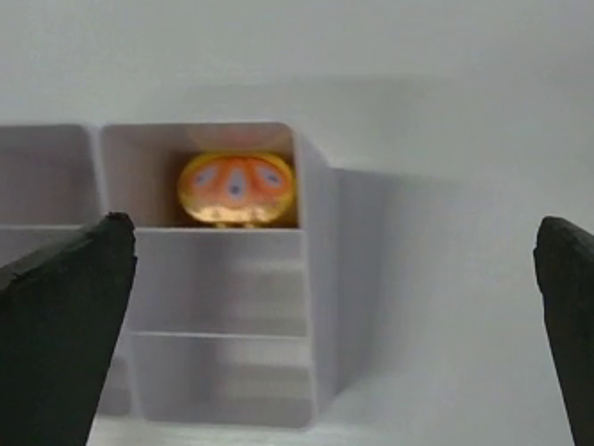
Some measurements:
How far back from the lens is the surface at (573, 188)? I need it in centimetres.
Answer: It's about 40.0 centimetres away.
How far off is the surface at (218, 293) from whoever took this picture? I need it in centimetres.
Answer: I'd estimate 44.7 centimetres.
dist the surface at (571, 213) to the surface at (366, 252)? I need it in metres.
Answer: 0.124 metres or so.
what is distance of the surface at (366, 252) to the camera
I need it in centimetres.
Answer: Estimated at 42.9 centimetres.
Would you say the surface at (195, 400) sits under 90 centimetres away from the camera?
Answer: yes
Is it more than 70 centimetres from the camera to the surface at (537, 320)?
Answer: no
